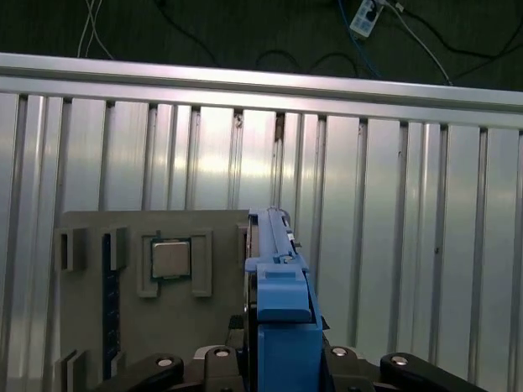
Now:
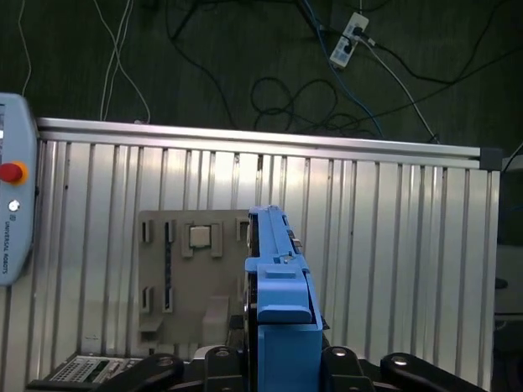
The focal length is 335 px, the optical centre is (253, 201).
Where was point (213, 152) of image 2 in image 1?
[196, 108]
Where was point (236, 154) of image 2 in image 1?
[237, 111]
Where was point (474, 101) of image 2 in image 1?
[522, 79]
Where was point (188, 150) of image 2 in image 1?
[152, 105]
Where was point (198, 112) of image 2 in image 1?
hidden
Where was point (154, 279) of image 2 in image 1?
[86, 337]
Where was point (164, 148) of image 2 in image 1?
[108, 102]
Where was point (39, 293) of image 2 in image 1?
out of view
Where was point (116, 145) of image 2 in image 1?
[21, 96]
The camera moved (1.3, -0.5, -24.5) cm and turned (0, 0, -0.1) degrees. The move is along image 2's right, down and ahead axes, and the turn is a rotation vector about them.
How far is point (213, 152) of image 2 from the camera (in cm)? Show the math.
Same point in image 1: (196, 108)
Lens distortion: small
With the camera's turn undone = (196, 108) rotated by (0, 0, 0.1) degrees = (196, 108)
Shift in y = 108 - 152 = -44 px
Pixels from centre = 108 - 201 = -93 px
Depth = (focal length × move down - pixels from centre × move ahead) / shift = (335 × (-0.5) - (-93) × (-24.5)) / (-44) = (-167.5 - 2278.5) / (-44) = -2446 / (-44) = 55.6 cm
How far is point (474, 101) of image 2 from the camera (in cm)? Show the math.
Same point in image 1: (522, 79)
Lens distortion: small
With the camera's turn undone = (522, 79) rotated by (0, 0, 0.1) degrees = (522, 79)
Shift in x = 522 - 474 = 48 px
Pixels from centre = 522 - 253 = 269 px
Depth = (focal length × move right - pixels from centre × move ahead) / shift = (335 × 1.3 - 269 × (-24.5)) / 48 = (435.5 - (-6590.5)) / 48 = 7026 / 48 = 146.4 cm
